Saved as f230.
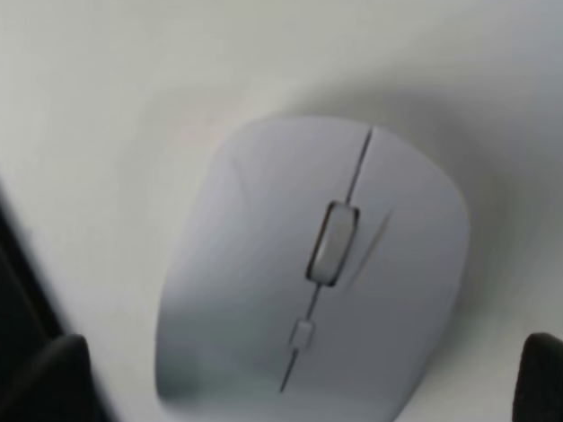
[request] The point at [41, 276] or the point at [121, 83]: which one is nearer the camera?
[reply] The point at [121, 83].
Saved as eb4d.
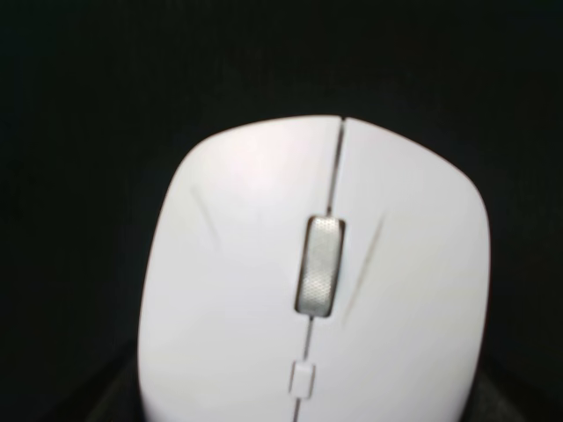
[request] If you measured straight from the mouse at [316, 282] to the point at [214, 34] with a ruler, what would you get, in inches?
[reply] 2 in.
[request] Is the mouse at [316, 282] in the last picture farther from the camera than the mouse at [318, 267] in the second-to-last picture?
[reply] Nope.
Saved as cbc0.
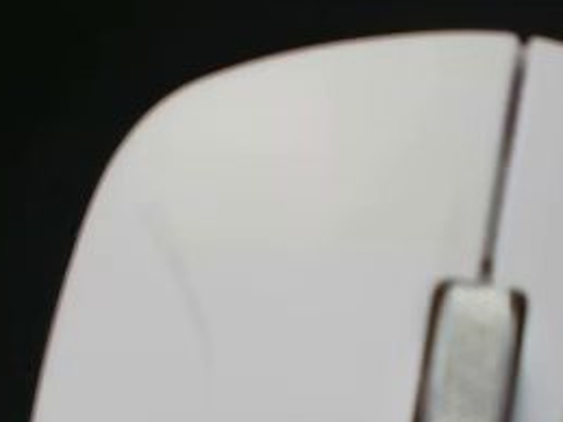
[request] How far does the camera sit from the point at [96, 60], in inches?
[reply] 7 in.
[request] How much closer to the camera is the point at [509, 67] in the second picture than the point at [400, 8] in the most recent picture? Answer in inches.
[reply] 3 in.
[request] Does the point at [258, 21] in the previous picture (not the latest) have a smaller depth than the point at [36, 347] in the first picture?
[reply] Yep.
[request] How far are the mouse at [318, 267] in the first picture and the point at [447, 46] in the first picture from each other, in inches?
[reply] 2 in.
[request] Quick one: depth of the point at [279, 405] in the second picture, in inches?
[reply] 3 in.
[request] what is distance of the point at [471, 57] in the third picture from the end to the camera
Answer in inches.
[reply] 4 in.
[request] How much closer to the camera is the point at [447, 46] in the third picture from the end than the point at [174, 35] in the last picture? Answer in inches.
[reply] 3 in.
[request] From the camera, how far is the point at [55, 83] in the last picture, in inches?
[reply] 7 in.
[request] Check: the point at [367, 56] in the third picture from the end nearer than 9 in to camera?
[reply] Yep.
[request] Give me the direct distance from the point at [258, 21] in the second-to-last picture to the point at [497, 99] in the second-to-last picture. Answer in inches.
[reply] 2 in.
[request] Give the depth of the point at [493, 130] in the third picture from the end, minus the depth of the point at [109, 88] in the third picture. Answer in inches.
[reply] -3 in.
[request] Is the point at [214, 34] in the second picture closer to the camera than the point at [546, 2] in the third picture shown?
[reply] Yep.
